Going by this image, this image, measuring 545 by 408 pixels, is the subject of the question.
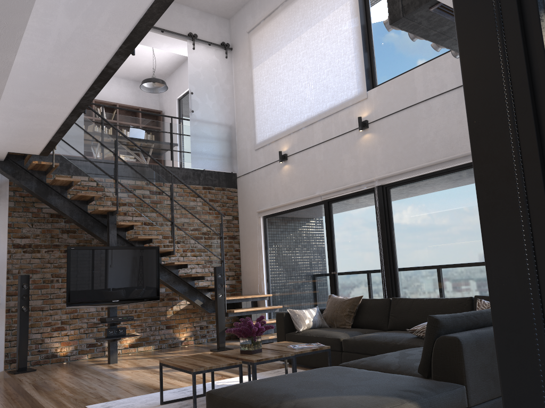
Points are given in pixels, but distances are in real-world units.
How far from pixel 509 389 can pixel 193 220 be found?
6.25 m

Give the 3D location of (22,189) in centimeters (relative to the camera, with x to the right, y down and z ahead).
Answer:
(-347, -30, 655)

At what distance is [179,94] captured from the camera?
429 inches

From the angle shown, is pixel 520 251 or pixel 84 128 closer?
pixel 520 251

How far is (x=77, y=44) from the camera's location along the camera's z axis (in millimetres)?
3335

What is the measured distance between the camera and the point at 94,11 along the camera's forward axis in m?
2.95

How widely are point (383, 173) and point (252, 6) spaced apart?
14.8 ft

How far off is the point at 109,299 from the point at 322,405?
463cm

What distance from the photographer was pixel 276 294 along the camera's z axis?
301 inches

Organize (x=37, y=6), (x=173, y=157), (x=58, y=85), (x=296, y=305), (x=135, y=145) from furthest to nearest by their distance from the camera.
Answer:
(x=173, y=157)
(x=296, y=305)
(x=135, y=145)
(x=58, y=85)
(x=37, y=6)

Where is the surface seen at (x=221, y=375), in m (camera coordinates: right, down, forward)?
(-0.53, 1.71, 4.89)

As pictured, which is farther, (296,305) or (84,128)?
(296,305)

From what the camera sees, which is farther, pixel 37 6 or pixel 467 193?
pixel 467 193

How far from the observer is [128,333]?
709cm

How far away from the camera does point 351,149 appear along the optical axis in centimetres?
631

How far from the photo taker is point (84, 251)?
19.6 ft

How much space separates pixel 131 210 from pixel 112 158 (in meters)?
1.25

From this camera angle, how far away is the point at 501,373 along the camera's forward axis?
0.92 metres

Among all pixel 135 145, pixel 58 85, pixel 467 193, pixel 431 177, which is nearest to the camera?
pixel 58 85

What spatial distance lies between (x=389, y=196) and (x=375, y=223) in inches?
15.8

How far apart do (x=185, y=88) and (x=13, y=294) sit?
6018mm

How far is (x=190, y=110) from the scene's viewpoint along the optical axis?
8242 millimetres

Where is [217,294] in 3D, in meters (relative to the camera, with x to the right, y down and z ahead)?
(-0.79, 1.20, 6.85)
